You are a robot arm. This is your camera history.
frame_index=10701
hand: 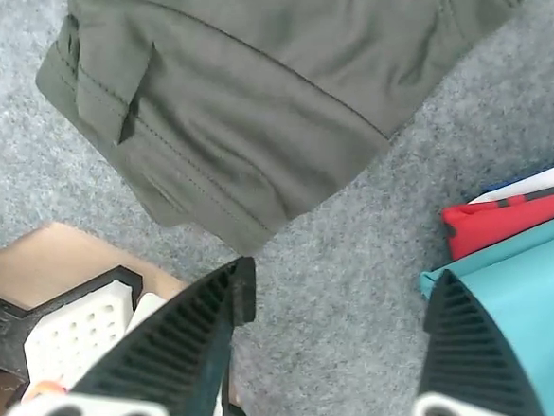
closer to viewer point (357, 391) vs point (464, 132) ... point (464, 132)
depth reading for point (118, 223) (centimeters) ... 21.3
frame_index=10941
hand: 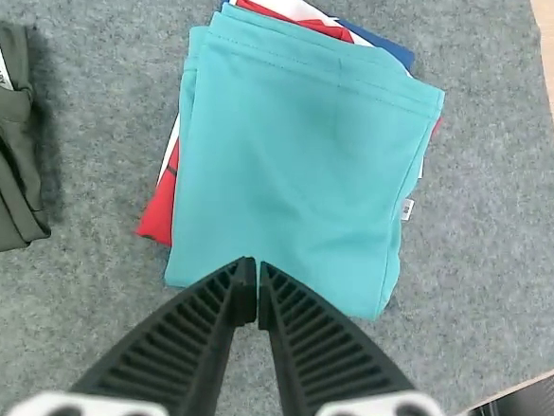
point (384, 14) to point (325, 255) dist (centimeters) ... 20.6
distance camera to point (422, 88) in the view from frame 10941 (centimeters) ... 25.4
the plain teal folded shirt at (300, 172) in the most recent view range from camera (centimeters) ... 25.7
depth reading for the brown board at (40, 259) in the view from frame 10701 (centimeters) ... 22.8
